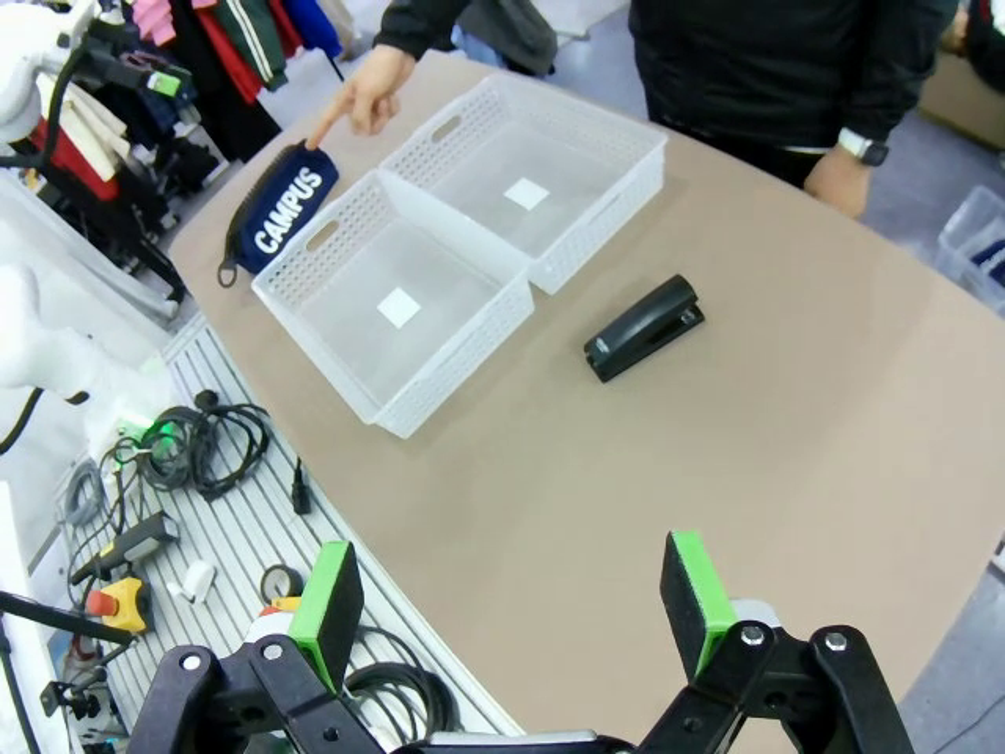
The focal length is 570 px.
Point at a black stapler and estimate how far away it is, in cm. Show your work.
Pixel: (668, 313)
Edge pixels: (591, 363), (695, 294)
Size in pixels = √((695 - 591)² + (363 - 294)²) = 125 px
Actual size ≈ 11.5 cm
Distance from the camera = focal length × actual size / size in pixels = 570 × 11.5 / 125 = 52.4 cm
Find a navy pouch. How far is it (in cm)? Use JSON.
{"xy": [291, 189], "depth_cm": 75.9}
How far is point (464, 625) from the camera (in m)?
0.468
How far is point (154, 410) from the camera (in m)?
0.864
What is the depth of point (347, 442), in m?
0.589
